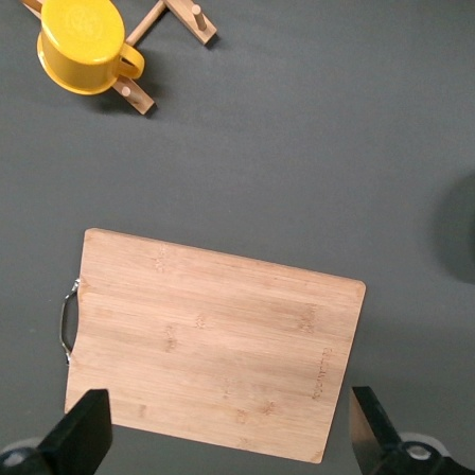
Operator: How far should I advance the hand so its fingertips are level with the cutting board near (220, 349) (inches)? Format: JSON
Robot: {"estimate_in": 13.0}
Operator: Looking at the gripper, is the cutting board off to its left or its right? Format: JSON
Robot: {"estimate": "left"}
